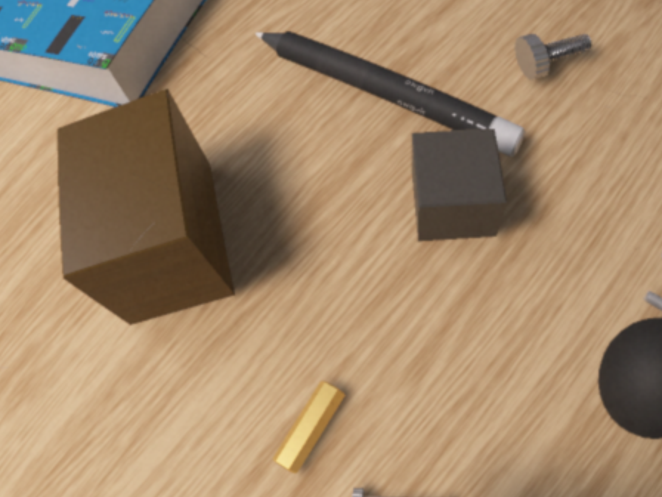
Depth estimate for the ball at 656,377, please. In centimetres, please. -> 16.2 cm
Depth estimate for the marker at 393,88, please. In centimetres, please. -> 24.3 cm
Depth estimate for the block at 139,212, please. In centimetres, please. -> 18.5 cm
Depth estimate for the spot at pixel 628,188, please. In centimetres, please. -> 22.7 cm
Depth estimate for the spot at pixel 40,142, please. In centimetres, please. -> 27.1 cm
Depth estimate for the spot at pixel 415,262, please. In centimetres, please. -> 22.5 cm
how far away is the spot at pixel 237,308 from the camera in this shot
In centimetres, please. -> 22.7 cm
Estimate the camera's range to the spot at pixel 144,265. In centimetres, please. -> 18.8 cm
